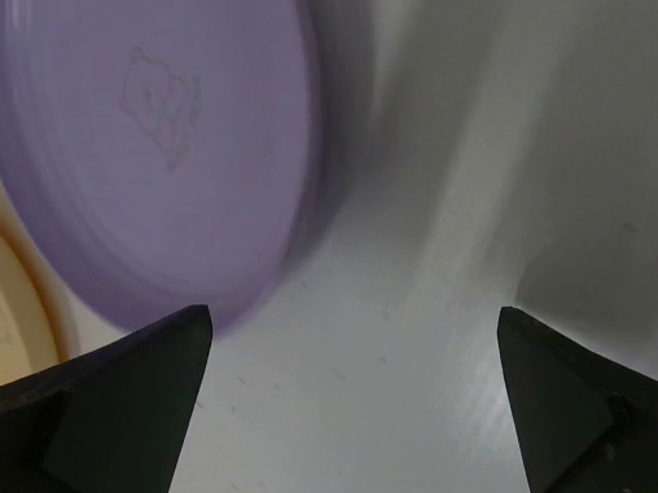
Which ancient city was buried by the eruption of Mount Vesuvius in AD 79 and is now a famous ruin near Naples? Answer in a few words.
Pompeii

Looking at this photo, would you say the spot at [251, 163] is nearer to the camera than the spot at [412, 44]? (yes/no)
no

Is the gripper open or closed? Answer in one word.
Open

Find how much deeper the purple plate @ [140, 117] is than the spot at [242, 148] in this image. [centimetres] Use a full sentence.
Relative to the spot at [242, 148], the purple plate @ [140, 117] is further back by 3.1 centimetres.

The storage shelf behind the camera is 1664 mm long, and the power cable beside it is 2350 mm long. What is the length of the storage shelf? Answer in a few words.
1664 mm

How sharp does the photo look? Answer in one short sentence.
The photo looks soft and somewhat blurry.

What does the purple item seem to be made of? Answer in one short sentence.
It seems to be made of smooth plastic.

